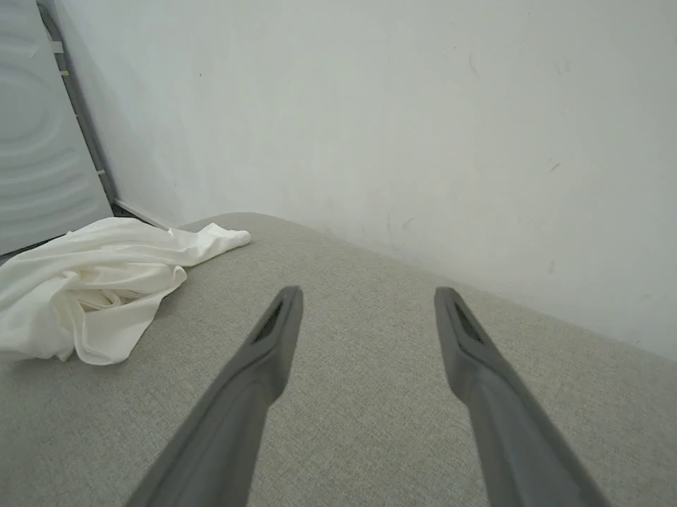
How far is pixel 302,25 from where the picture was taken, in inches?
21.7 inches.
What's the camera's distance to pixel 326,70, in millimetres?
556 millimetres.
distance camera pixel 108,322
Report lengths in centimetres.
32.7 centimetres.
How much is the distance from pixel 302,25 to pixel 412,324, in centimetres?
50.0 centimetres.
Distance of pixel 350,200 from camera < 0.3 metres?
No.
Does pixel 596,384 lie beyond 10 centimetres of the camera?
Yes.
